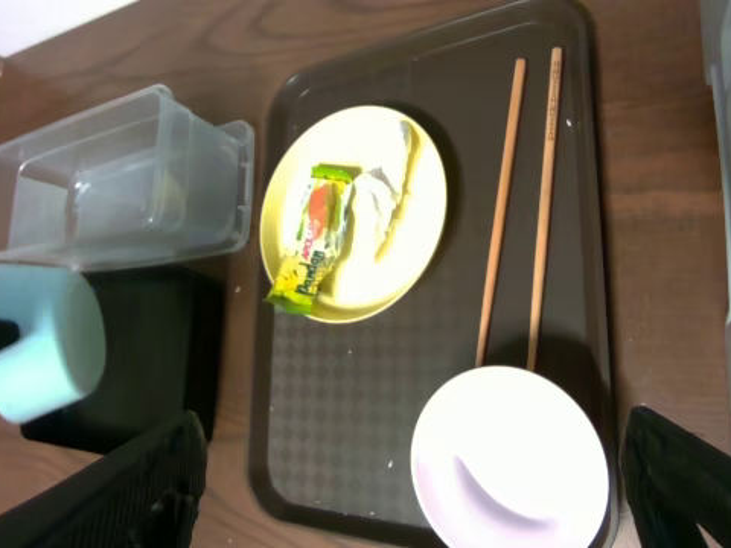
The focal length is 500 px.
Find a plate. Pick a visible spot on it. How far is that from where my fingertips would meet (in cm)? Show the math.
Where the fingertips would meet: pixel (402, 453), depth ≈ 9.5 cm
Plate: pixel (507, 454), depth ≈ 33.2 cm
Forward = object depth − fingertip depth = 33.2 − 9.5 = 23.7 cm
Right of the fingertips ≈ 7.0 cm
Down from the fingertips ≈ 8.8 cm
Straight-line distance = √(forward² + right² + down²) = √(23.7² + 7.0² + 8.8²) = 26.2 cm
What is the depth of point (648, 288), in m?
0.32
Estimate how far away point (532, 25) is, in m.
0.38
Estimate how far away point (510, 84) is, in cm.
37.9
